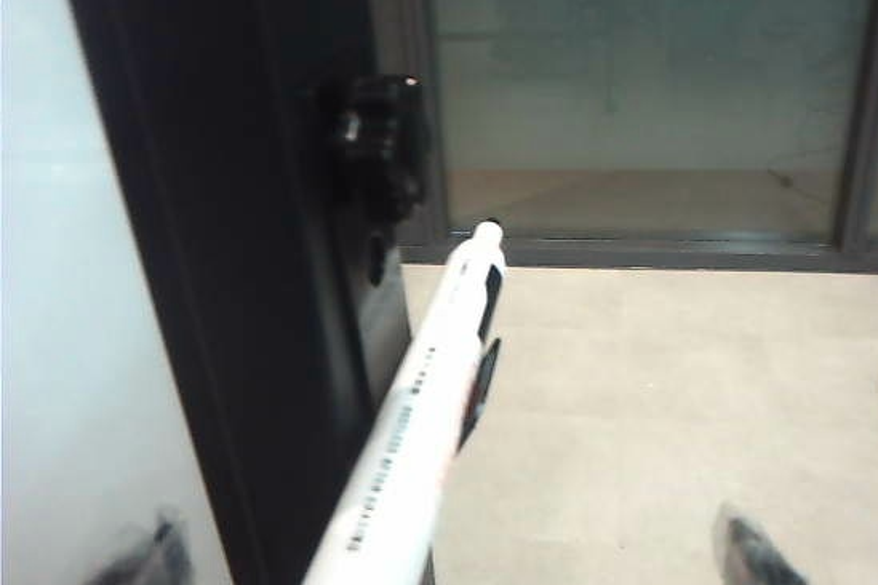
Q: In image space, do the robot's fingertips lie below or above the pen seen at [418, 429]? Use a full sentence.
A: In the picture, the robot's fingertips are below the pen seen at [418, 429].
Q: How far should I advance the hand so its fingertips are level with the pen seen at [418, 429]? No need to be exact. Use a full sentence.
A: The remaining forward travel before the fingers are even with the pen seen at [418, 429] is 1in.
